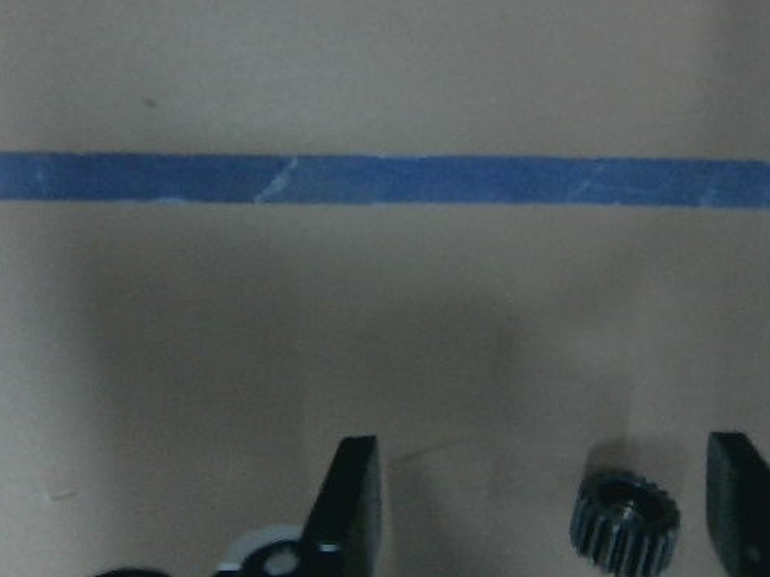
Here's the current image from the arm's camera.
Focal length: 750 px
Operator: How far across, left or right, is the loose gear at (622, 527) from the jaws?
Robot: Right 0.6 inches
